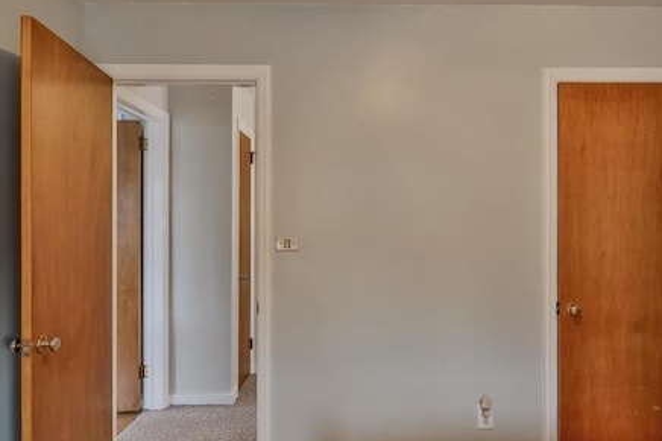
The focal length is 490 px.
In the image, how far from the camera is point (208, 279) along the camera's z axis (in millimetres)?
3577

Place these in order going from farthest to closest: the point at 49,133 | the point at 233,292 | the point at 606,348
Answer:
the point at 233,292, the point at 606,348, the point at 49,133

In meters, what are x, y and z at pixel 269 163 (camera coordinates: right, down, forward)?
(-0.30, -0.28, 2.48)

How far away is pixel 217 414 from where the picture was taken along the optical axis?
134 inches

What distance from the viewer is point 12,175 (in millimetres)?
1979

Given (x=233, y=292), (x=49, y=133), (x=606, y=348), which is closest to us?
(x=49, y=133)

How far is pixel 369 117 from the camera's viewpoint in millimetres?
2476

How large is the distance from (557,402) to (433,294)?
0.83 m

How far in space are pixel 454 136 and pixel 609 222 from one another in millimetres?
892

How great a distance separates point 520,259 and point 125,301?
2.63 metres

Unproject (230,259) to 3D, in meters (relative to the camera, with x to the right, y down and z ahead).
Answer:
(-0.73, 0.28, 3.59)

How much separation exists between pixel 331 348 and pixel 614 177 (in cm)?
166

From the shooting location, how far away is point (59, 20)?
2.32 m

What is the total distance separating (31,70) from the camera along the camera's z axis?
1.76 m

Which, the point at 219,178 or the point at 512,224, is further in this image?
the point at 219,178

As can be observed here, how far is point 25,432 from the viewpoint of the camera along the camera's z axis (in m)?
1.74

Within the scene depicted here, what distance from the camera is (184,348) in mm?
3594

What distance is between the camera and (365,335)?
97.3 inches

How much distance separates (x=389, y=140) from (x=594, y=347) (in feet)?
4.82

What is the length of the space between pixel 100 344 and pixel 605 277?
2.49 m

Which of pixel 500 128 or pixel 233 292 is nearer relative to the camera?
pixel 500 128

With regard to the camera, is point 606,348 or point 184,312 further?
point 184,312

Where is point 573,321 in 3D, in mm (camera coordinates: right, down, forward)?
(1223, 510, 2410)
